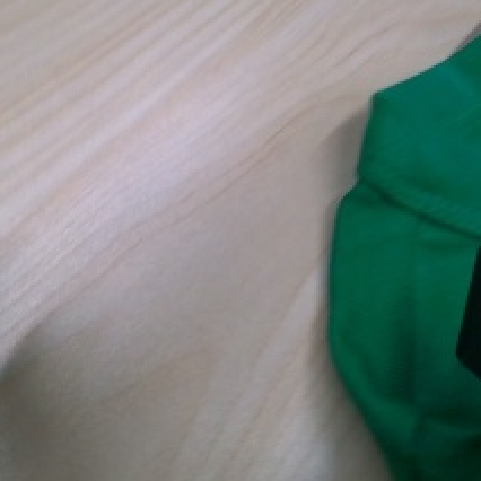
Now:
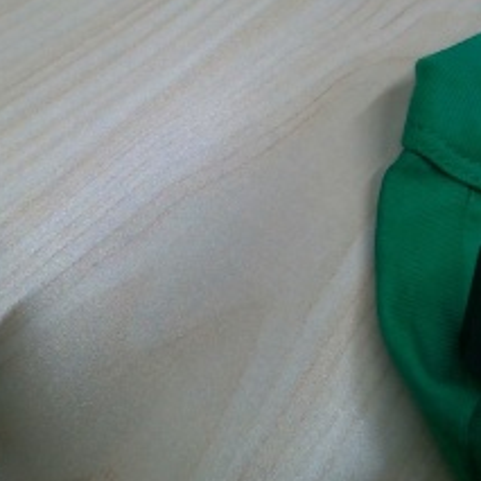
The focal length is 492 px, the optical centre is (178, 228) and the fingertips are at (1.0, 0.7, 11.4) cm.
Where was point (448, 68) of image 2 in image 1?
[399, 103]
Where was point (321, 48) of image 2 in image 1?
[277, 87]
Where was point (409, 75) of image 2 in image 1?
[361, 112]
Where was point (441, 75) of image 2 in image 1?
[392, 110]
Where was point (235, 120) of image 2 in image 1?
[192, 163]
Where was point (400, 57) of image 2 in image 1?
[352, 95]
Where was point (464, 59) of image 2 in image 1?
[417, 93]
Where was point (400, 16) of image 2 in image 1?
[353, 54]
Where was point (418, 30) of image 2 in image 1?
[371, 68]
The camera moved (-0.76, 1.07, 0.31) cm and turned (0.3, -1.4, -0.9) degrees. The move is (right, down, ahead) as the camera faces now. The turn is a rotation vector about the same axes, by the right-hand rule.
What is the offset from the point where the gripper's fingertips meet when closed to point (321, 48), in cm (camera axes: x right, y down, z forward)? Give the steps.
In image 1: (277, 87)
Lens distortion: small
Without the rotation = (277, 87) rotated by (-0.3, 1.4, 0.9) degrees = (292, 91)
Parallax in y = 91 - 48 = 43 px
Pixels from centre = 91 - 228 = -137 px
Depth = (focal length × move down - pixels from centre × move ahead) / parallax = (492 × 1.07 - (-137) × 0.31) / 43 = (526.44 - (-42.47)) / 43 = 568.91 / 43 = 13.2 cm
Right of the camera = (x - centre x) × depth / focal length = (321 - 178) × 13.2 / 492 = 3.8 cm
Down from the camera = (y - centre y) × depth / focal length = (48 - 228) × 13.2 / 492 = -4.8 cm
From the fingertips = (right, down, depth) - fingertips = (3.8, -4.8, 13.2) - (1.0, 0.7, 11.4) = (2.8, -5.5, 1.8) cm
Between the fingers? no
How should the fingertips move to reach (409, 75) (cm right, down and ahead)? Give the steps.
In image 1: (361, 112)
Lens distortion: small
Without the rotation = (361, 112) rotated by (-0.3, 1.4, 0.9) degrees = (376, 117)
Parallax in y = 117 - 75 = 42 px
Pixels from centre = 117 - 228 = -111 px
Depth = (focal length × move down - pixels from centre × move ahead) / parallax = (492 × 1.07 - (-111) × 0.31) / 42 = (526.44 - (-34.41)) / 42 = 560.85 / 42 = 13.4 cm
Right of the camera = (x - centre x) × depth / focal length = (409 - 178) × 13.4 / 492 = 6.3 cm
Down from the camera = (y - centre y) × depth / focal length = (75 - 228) × 13.4 / 492 = -4.2 cm
From the fingertips = (right, down, depth) - fingertips = (6.3, -4.2, 13.4) - (1.0, 0.7, 11.4) = (5.3, -4.9, 2.0) cm
Between the fingers? no
